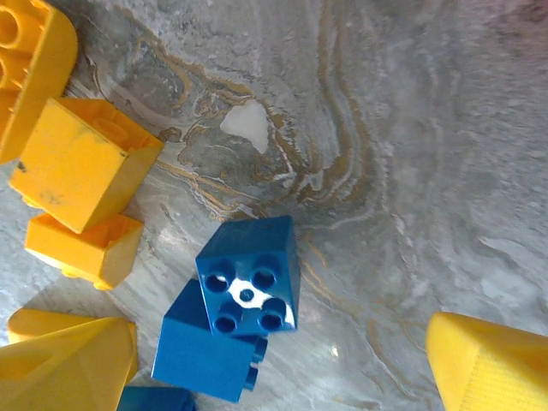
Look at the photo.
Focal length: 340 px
[request] Suppose the picture is rotated 270 degrees clockwise. Is the orange lego at (98, 256) then in the top or bottom half?
[1] bottom [2] top
[reply] [1] bottom
[request] In a mirror-image copy of this picture, where would the blue brick at (248, 263) be relative to the orange lego at (98, 256): right or left?
[1] right [2] left
[reply] [2] left
